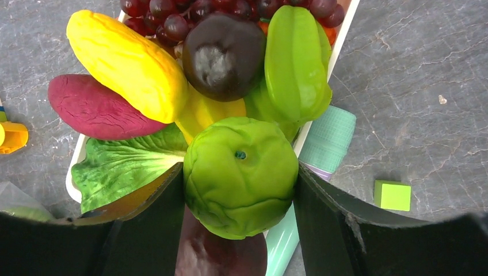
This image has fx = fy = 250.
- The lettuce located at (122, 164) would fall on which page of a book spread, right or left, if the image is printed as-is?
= left
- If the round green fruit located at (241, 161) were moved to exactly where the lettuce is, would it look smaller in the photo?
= yes
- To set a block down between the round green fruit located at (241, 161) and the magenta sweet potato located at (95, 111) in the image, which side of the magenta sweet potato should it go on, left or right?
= right
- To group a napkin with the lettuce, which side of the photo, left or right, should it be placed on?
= left
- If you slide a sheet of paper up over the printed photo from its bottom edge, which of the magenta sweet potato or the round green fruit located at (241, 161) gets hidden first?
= the round green fruit
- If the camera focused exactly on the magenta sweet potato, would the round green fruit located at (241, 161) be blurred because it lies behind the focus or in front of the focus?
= in front of the focus
